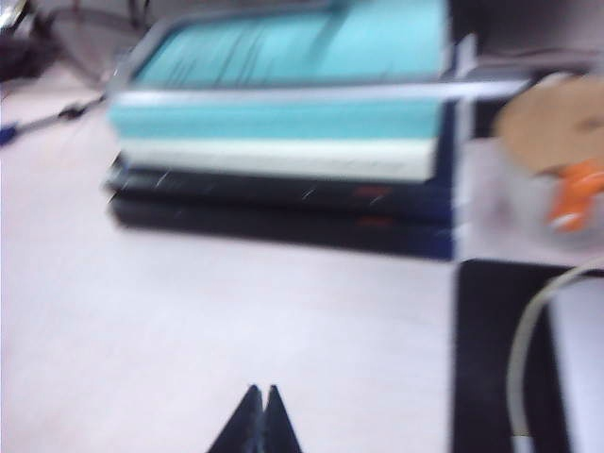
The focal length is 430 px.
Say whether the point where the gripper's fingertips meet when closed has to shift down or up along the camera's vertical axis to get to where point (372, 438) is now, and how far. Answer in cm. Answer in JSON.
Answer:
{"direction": "down", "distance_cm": 8.3}

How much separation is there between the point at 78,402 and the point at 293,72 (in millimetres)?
278

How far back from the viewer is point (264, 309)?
0.313m

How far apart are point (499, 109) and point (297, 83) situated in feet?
0.624

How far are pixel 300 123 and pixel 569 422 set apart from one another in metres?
0.235

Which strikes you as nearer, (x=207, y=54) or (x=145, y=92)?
(x=145, y=92)

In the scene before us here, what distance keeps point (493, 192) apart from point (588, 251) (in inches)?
3.28

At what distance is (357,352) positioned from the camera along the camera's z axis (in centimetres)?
27.8

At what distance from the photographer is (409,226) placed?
302mm

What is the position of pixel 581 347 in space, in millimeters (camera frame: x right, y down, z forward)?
(148, 66, 232)

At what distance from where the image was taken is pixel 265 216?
33.6 centimetres

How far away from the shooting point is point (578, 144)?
256mm

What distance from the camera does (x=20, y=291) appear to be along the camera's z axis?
36.7cm

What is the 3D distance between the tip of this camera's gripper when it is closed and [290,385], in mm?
188

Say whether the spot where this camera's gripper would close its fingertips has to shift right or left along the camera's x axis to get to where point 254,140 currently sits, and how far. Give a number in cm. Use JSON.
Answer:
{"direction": "left", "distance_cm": 3.1}

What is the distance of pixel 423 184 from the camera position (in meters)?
0.299

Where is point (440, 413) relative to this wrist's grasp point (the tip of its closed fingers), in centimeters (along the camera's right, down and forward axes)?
(8.5, 7.0, 15.0)

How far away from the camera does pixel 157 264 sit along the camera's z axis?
359mm

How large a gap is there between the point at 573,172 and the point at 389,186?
0.365 ft

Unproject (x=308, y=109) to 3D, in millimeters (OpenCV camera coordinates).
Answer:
(0, -80, 298)

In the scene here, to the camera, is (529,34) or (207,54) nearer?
(207,54)

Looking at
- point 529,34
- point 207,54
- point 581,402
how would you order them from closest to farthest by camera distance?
point 581,402 < point 207,54 < point 529,34

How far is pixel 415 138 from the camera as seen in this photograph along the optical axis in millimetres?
291

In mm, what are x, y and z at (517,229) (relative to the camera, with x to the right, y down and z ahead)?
(154, 3, 315)

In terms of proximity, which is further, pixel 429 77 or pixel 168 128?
pixel 168 128

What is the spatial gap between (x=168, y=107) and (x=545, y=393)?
0.312 meters

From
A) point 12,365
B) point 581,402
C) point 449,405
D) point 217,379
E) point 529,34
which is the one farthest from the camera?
point 529,34
